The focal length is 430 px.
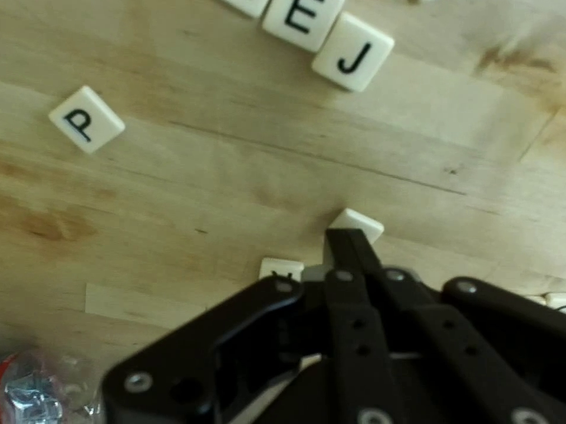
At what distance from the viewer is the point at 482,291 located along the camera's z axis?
0.392ft

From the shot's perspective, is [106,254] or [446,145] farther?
[106,254]

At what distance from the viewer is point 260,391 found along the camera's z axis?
0.370 ft

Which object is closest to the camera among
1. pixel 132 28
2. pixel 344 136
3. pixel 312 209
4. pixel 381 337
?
pixel 381 337

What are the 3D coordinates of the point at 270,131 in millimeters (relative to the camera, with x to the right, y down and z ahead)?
(-5, -29, 153)

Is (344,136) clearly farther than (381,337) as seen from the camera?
Yes

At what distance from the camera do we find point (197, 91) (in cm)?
14.3

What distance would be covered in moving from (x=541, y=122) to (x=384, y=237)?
0.069 metres

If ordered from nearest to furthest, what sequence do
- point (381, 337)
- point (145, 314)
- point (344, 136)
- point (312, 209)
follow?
point (381, 337)
point (344, 136)
point (312, 209)
point (145, 314)

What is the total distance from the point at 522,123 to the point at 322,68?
0.073m

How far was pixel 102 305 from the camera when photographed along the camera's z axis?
0.698 feet

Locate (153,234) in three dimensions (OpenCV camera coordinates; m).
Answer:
(-0.055, 0.010, 0.183)

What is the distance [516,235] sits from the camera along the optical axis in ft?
0.604

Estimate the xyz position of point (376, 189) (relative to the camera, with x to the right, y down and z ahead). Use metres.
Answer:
(0.036, -0.009, 0.169)

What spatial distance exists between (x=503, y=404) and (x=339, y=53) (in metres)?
0.101

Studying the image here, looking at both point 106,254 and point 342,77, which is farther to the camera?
point 106,254

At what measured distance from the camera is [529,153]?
15.9 centimetres

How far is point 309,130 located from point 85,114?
7.6 centimetres

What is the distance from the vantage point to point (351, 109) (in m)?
0.148

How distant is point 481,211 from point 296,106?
0.088 metres

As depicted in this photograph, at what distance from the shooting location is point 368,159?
16.1 centimetres

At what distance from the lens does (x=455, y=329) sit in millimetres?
97

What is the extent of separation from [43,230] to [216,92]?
0.101 metres
